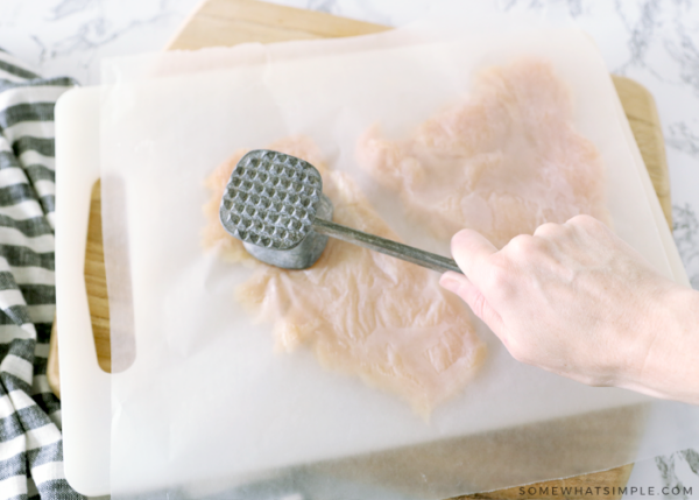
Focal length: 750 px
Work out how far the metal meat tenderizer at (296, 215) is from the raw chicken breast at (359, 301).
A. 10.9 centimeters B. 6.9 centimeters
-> B.
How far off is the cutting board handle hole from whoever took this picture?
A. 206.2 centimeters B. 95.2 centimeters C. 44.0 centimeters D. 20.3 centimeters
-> C.
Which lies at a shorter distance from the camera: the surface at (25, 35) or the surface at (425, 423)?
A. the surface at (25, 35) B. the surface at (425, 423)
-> B.
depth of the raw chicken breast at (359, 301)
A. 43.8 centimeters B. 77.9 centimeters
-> A.
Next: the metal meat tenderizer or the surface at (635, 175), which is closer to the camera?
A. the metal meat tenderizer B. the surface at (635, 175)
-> A.
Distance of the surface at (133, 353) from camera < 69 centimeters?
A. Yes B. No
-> A.
